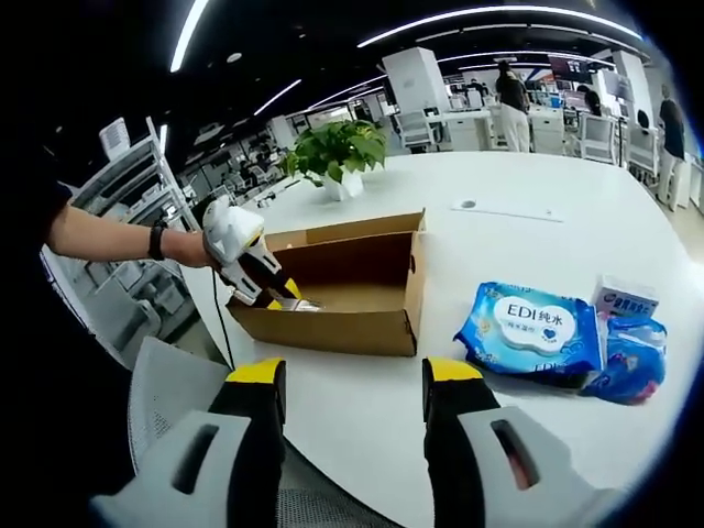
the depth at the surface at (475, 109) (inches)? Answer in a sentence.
It's roughly 141 in from the lens.
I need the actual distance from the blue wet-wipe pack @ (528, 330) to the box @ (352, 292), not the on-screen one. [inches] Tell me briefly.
About 11 in, straight-line.
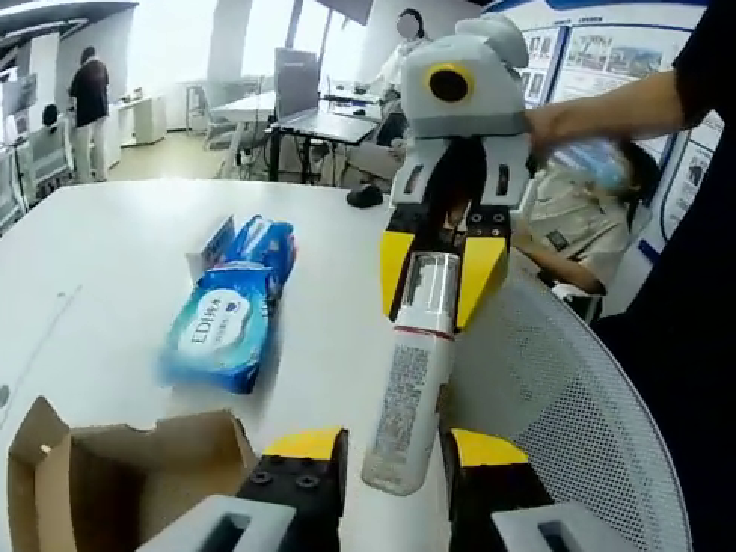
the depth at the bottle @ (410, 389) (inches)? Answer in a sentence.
It's roughly 5 in from the lens.
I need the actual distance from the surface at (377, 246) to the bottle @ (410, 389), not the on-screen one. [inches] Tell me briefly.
About 17 in, straight-line.
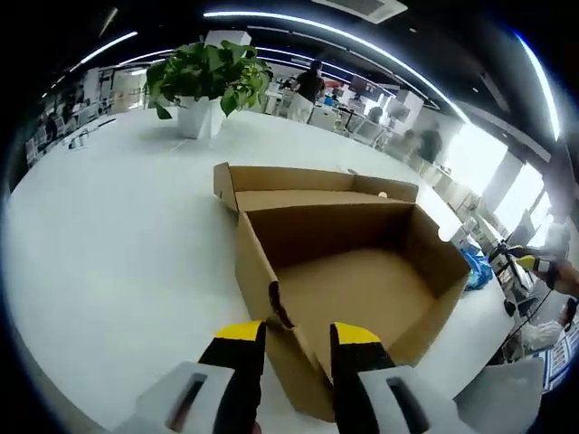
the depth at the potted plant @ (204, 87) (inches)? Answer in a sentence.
It's roughly 12 in from the lens.
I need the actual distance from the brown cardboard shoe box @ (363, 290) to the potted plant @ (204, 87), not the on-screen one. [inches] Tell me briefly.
About 20 in, straight-line.
